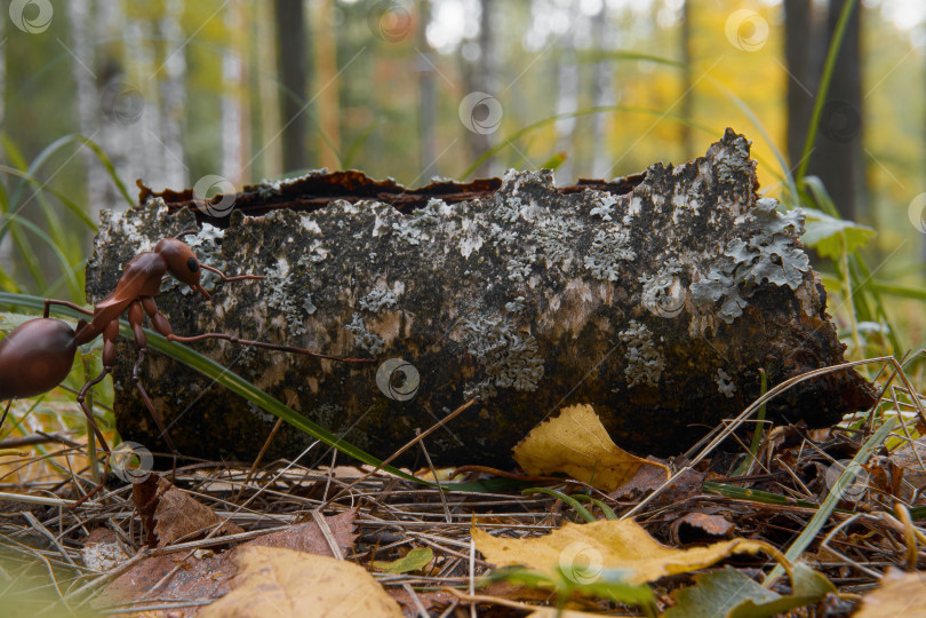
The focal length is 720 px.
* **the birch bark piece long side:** 18.9 cm
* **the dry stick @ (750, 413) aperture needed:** 0.2 cm
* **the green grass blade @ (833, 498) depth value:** 13.8 cm
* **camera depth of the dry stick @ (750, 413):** 17.3 cm
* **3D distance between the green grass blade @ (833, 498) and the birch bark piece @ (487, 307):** 8.7 cm
